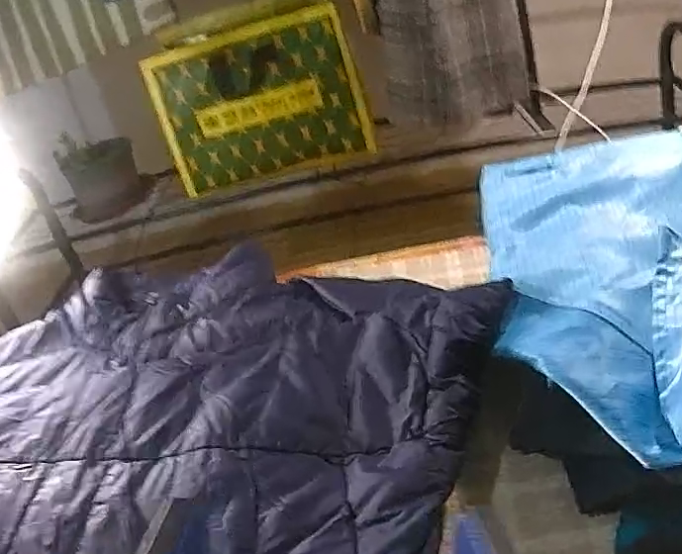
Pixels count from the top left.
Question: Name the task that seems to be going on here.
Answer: Handling or sorting clothes.

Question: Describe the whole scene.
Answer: A dark, quilted puffy jacket fills much of the foreground, with light-blue fabric to its right. Behind them are a green and yellow patterned item, a potted plant and some hanging cloth. A bright light glares at the left edge.

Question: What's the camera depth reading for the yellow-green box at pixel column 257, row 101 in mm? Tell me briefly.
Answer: Looks like 965 mm.

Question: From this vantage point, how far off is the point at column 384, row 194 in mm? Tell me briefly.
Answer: 1358 mm, roughly.

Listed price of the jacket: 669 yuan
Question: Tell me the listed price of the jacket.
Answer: The jacket's listed price is 669 yuan.

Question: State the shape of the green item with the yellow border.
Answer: It looks roughly rectangular.

